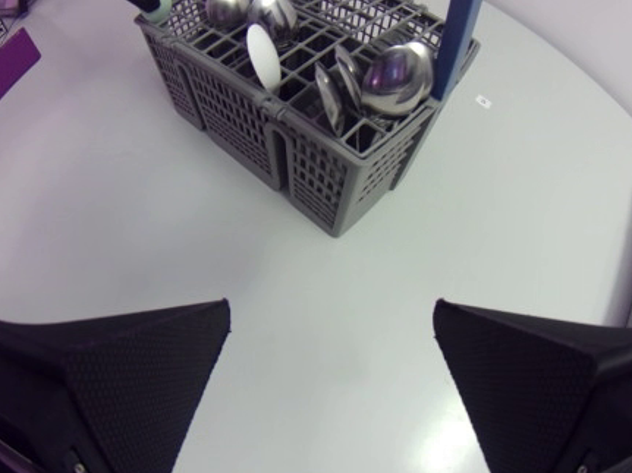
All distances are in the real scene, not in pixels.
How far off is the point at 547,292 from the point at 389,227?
16.4 centimetres

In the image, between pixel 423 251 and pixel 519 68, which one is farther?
pixel 519 68

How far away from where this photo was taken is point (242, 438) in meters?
0.208

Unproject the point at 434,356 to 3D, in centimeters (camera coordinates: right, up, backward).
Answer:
(8.9, -9.3, -23.2)

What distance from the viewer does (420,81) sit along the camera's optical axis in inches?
5.40

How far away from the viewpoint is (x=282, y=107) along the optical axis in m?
0.153

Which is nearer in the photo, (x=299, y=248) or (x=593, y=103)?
(x=299, y=248)

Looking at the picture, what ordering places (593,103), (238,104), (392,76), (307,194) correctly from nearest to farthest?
(392,76) < (238,104) < (307,194) < (593,103)

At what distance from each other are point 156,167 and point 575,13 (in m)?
0.628

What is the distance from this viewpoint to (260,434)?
0.209 meters

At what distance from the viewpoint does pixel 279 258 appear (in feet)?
0.832

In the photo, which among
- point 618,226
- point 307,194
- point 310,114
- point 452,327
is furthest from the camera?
point 618,226

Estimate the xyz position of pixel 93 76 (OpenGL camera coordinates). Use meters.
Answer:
(-0.288, 0.198, -0.318)

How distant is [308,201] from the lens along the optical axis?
0.238 metres

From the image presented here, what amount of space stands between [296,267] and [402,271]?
0.268ft

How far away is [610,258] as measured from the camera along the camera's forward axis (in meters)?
0.262

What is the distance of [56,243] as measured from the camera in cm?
24.8

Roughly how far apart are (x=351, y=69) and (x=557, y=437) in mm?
149

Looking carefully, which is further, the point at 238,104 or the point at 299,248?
the point at 299,248

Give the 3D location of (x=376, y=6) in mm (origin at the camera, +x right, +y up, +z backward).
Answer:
(41, 164, -193)

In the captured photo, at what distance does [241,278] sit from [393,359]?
129 mm

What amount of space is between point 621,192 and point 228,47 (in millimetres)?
468

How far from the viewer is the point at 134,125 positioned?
0.293 m
